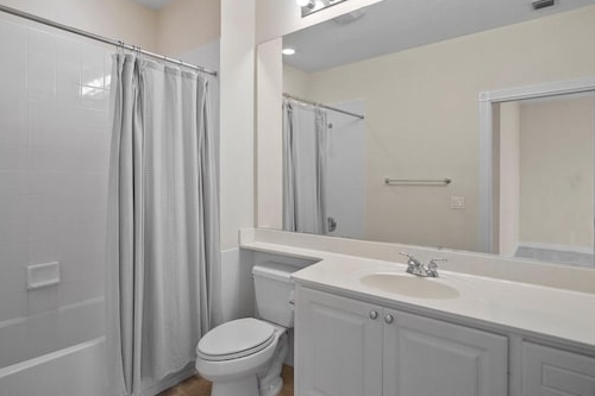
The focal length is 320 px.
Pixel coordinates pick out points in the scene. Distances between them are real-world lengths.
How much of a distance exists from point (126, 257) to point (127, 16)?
1.90 m

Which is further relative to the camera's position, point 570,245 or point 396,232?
point 396,232

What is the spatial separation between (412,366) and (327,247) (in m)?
0.87

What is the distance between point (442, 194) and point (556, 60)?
73cm

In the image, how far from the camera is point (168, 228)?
1.86m

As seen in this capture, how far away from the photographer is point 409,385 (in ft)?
4.06

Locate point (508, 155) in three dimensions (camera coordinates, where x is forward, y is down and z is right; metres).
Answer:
(1.46, -0.20, 0.96)

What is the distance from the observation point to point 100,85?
2.23 m

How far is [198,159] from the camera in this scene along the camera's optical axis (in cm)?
195

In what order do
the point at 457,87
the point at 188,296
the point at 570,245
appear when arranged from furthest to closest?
1. the point at 188,296
2. the point at 457,87
3. the point at 570,245

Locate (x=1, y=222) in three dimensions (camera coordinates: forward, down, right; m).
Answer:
(1.86, 0.14, -1.73)

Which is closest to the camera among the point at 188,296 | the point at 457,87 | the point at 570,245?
the point at 570,245

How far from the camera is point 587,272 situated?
1.28m

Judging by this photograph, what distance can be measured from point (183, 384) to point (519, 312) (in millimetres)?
1876

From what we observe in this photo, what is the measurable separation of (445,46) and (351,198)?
3.13 ft

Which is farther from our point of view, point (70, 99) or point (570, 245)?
point (70, 99)

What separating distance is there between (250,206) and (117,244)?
904 millimetres

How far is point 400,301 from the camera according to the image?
1237 millimetres

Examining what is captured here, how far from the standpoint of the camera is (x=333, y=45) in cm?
195

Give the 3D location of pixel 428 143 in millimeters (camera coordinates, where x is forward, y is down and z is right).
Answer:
(1681, -294, 696)

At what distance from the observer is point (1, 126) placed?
183 centimetres

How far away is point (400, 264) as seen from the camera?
67.2 inches

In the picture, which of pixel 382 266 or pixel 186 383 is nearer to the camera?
pixel 382 266
